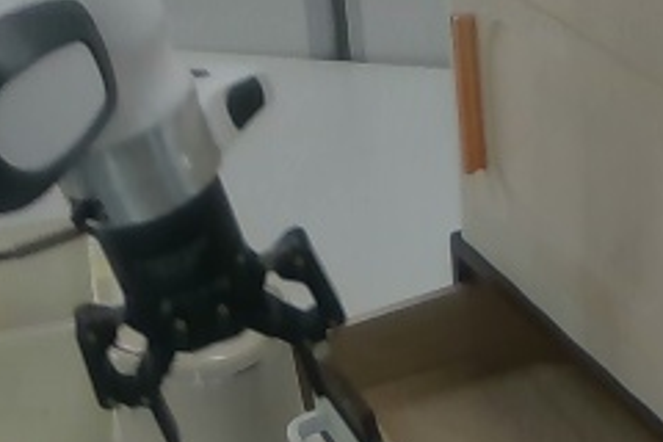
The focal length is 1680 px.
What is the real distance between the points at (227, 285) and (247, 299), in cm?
1.5
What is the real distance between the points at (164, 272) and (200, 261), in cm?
2.0
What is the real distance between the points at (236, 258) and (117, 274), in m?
0.065
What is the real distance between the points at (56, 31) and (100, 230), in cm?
15.1
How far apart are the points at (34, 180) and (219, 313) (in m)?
0.186
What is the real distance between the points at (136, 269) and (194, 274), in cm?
3.1
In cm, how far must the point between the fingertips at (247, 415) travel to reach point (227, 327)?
7.3
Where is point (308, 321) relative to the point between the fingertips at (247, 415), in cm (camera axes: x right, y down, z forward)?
3.6, -5.3, -3.7
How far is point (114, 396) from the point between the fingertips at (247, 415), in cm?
8.5
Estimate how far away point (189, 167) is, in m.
0.857
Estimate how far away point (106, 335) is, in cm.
94.6
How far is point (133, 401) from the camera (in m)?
0.973
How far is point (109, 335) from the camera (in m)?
0.946
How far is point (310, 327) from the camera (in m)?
0.961
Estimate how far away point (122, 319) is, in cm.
94.1
